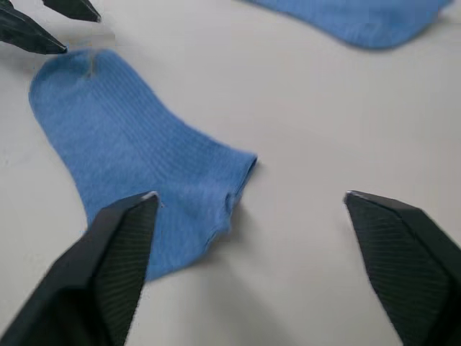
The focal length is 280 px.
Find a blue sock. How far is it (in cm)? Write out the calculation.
Location: (122, 145)
Endpoints: (86, 214), (165, 107)
Size in pixels = √((165 − 86)² + (214 − 107)²) = 133 px
Actual size ≈ 8.8 cm
Distance from the camera = focal length × actual size / size in pixels = 280 × 8.8 / 133 = 18.5 cm
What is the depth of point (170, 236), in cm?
14.2
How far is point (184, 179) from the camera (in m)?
0.16
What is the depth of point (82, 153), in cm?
18.5
